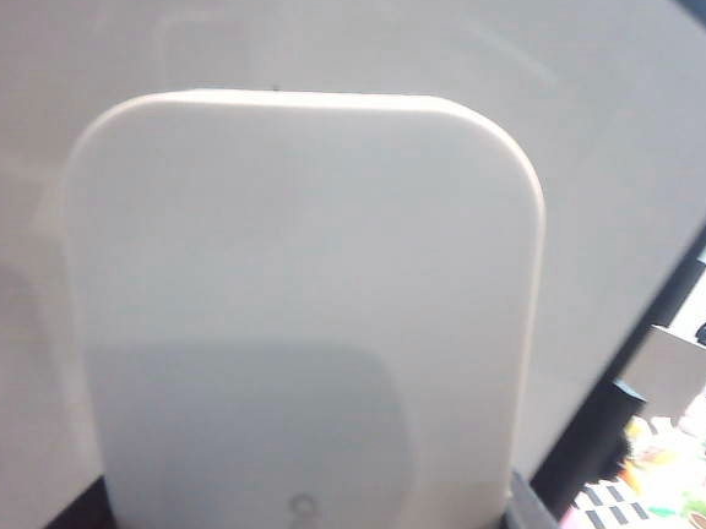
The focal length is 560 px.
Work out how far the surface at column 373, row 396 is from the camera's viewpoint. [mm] About 79 millimetres.
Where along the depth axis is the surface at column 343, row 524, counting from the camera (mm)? About 86 millimetres.
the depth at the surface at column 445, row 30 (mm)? About 256 millimetres.
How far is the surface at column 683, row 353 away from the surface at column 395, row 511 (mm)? About 1622 millimetres.
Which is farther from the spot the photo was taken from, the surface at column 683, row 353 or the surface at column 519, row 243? The surface at column 683, row 353.
